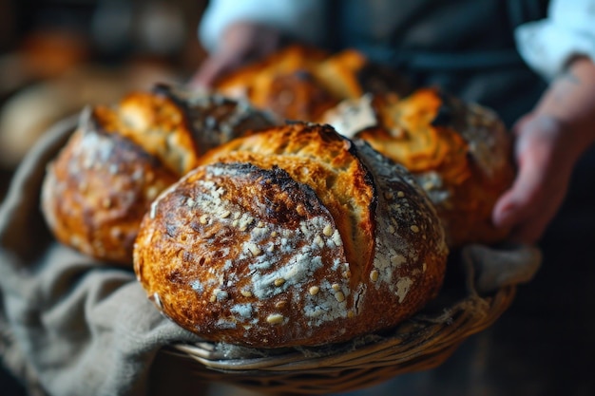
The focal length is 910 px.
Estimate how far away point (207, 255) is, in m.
0.551
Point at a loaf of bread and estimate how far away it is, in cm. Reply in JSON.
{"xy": [291, 242], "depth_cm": 54.6}
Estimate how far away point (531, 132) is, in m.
0.677
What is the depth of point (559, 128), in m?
0.665
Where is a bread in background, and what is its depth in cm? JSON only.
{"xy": [133, 163], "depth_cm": 66.8}
